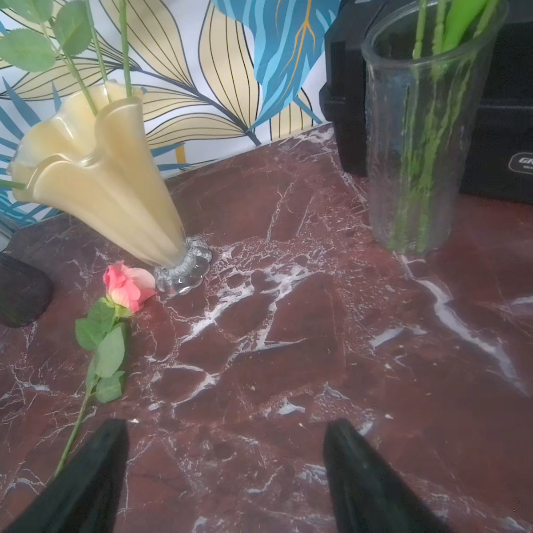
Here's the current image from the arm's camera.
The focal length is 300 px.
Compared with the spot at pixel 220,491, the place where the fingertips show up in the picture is higher.
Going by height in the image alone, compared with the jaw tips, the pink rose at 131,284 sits higher.
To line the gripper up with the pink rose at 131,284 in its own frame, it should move 12.8 cm to the left and 11.8 cm down.
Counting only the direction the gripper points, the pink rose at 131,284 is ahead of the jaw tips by 28.8 cm.
